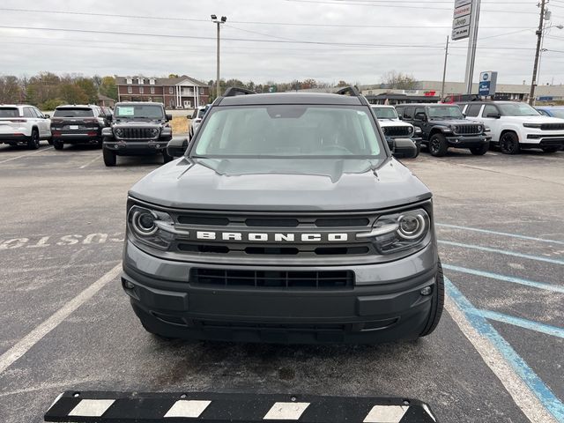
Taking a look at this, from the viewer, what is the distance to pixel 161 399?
249 cm

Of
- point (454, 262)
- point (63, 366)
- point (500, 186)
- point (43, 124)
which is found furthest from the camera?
point (43, 124)

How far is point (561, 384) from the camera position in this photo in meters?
2.73

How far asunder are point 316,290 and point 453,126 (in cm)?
1531

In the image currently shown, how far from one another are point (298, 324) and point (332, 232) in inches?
20.5

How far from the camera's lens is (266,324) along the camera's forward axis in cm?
237

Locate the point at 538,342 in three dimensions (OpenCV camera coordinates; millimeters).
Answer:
(1872, 957, 3232)

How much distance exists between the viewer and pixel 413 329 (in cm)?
258

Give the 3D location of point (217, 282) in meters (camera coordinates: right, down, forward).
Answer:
(-0.35, 0.38, 2.37)

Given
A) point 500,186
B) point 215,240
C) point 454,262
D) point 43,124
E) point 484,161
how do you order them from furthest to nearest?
point 43,124 > point 484,161 > point 500,186 > point 454,262 > point 215,240

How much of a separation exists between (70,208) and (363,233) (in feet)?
22.6

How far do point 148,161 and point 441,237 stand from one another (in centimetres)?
1094

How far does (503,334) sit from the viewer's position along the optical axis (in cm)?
334

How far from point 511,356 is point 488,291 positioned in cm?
120

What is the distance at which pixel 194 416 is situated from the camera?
2.36 m

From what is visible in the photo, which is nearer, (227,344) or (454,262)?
(227,344)

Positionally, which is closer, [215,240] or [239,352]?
[215,240]

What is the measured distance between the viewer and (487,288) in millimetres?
4227

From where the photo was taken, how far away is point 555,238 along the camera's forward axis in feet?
19.7

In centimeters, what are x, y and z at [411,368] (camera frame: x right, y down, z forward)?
(85, 103, 290)

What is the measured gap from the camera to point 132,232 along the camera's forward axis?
2631 mm

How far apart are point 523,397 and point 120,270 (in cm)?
378

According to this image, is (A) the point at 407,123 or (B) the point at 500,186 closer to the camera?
(B) the point at 500,186
